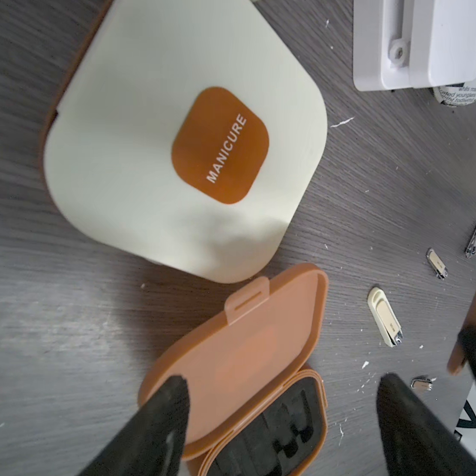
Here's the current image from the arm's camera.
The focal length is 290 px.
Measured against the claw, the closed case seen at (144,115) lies left.
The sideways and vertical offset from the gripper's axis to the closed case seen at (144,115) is 4.7 centimeters left and 7.6 centimeters up.
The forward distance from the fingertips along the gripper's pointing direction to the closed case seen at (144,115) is 4.6 centimeters.
